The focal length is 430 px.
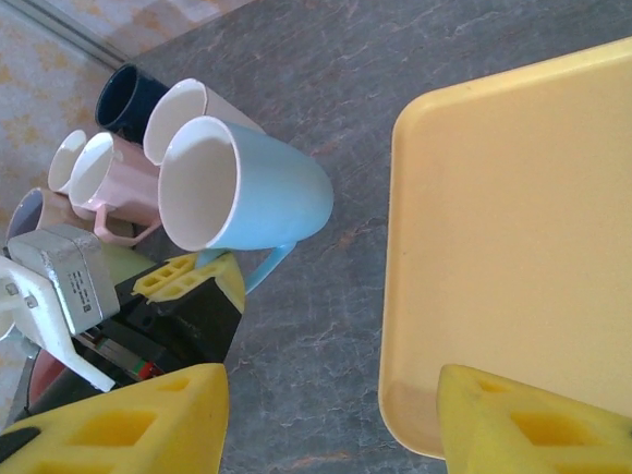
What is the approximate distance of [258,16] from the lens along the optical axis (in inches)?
21.79

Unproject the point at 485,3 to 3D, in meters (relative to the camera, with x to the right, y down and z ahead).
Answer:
(0.145, -0.200, 0.351)

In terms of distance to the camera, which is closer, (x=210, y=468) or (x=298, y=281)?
(x=210, y=468)

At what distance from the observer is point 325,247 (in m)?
0.380

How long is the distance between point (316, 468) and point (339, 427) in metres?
0.035

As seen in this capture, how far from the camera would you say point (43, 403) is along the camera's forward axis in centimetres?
21.6

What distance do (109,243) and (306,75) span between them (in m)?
0.273

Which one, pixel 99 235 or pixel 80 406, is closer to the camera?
pixel 80 406

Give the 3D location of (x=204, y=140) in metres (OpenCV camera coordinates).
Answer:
(-0.073, -0.064, 0.280)

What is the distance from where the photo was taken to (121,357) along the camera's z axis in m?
0.214

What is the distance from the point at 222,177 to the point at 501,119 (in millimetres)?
211

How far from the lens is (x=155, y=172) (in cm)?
46.5

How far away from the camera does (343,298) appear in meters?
0.354

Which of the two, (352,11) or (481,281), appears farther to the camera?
(352,11)

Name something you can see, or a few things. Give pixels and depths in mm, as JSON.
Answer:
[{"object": "yellow tray", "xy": [546, 239], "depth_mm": 271}]

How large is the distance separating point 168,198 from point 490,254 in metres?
0.223

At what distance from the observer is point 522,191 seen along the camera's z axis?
11.37 inches

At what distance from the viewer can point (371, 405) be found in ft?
1.029
